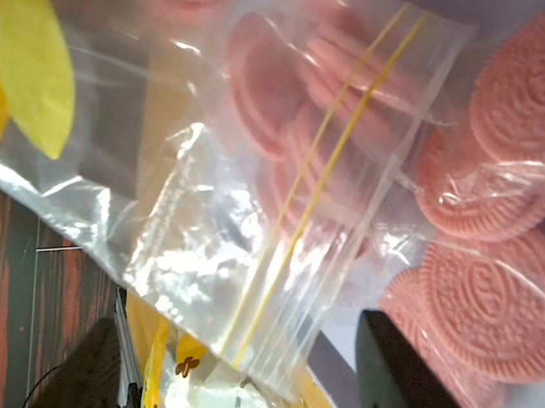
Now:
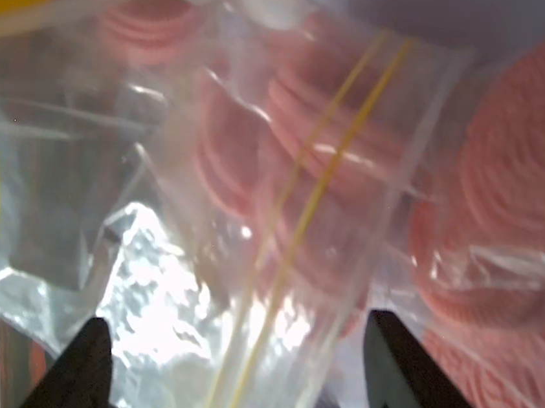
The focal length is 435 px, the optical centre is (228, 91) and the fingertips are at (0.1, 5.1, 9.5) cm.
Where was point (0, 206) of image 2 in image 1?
[73, 121]
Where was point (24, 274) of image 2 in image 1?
[90, 181]
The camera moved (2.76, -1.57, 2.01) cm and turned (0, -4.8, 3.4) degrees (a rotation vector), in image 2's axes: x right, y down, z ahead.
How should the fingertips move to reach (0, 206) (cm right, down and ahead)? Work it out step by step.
Same point in image 1: (73, 121)
Lens distortion: small
Without the rotation = (73, 121) rotated by (0, 4.8, -3.4) degrees = (115, 128)
Parallax in x = 115 - 0 = 115 px
Pixels from centre = 115 - 228 = -113 px
Depth = (focal length × move right - pixels from centre × move ahead) / parallax = (435 × 2.76 - (-113) × 2.01) / 115 = (1200.6 - (-227.13)) / 115 = 1427.73 / 115 = 12.4 cm
Right of the camera ≈ -6.5 cm
Down from the camera ≈ 3.1 cm
From the fingertips = (right, down, depth) - fingertips = (-6.5, 3.1, 12.4) - (0.1, 5.1, 9.5) = (-6.6, -2.0, 2.9) cm
Between the fingers? no
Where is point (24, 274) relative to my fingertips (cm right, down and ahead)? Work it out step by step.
Same point in image 1: (90, 181)
Lens distortion: small
Without the rotation = (90, 181) rotated by (0, 4.8, -3.4) degrees = (135, 186)
Parallax in x = 135 - 24 = 111 px
Pixels from centre = 135 - 228 = -93 px
Depth = (focal length × move right - pixels from centre × move ahead) / parallax = (435 × 2.76 - (-93) × 2.01) / 111 = (1200.6 - (-186.93)) / 111 = 1387.53 / 111 = 12.5 cm
Right of the camera ≈ -5.9 cm
Down from the camera ≈ 4.9 cm
From the fingertips = (right, down, depth) - fingertips = (-5.9, 4.9, 12.5) - (0.1, 5.1, 9.5) = (-6.0, -0.2, 3.0) cm
Between the fingers? no
